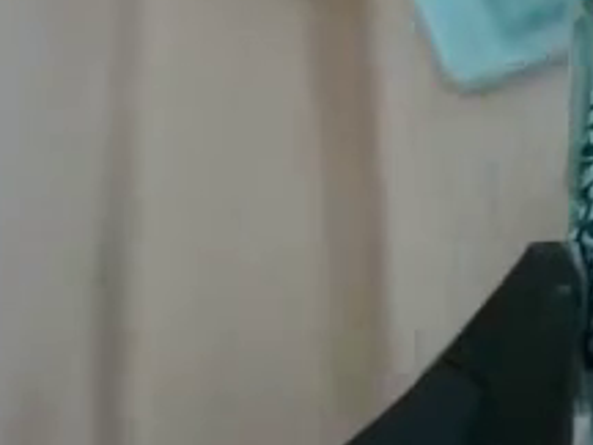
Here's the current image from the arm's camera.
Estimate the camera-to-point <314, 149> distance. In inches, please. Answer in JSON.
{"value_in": 6.3}
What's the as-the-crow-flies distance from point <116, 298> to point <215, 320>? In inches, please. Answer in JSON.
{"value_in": 0.7}
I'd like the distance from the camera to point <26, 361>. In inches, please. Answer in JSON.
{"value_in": 6.3}
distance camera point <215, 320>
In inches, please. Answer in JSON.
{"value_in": 6.2}
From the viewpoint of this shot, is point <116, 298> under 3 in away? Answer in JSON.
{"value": false}
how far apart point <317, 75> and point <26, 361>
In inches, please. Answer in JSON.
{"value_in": 2.6}
